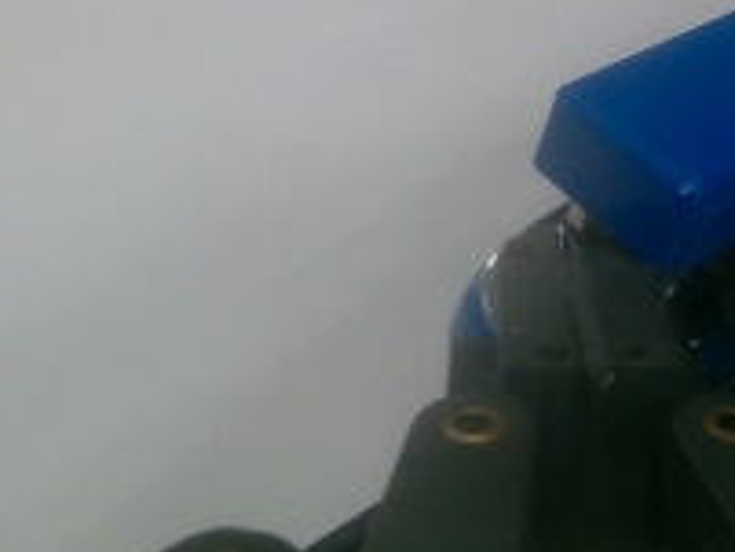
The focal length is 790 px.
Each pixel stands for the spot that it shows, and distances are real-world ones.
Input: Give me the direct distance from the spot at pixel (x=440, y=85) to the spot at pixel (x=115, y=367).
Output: I'd say 0.094 m.
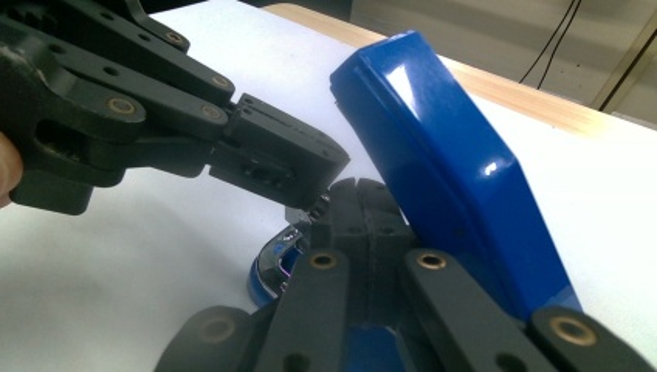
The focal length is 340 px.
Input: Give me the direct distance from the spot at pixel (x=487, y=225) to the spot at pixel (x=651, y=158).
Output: I'd say 0.282 m.
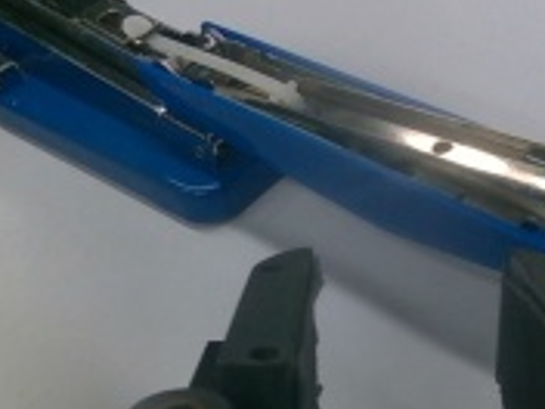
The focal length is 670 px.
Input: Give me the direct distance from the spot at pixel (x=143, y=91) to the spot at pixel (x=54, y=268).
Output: I'd say 0.051 m.
